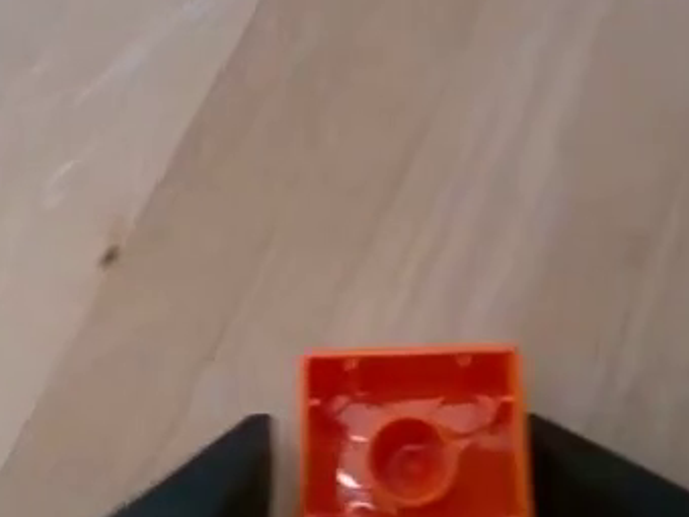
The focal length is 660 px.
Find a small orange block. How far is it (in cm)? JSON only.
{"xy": [416, 475], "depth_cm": 8.8}
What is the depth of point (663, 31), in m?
0.12
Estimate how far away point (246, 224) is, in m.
0.13
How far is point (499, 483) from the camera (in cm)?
8.6
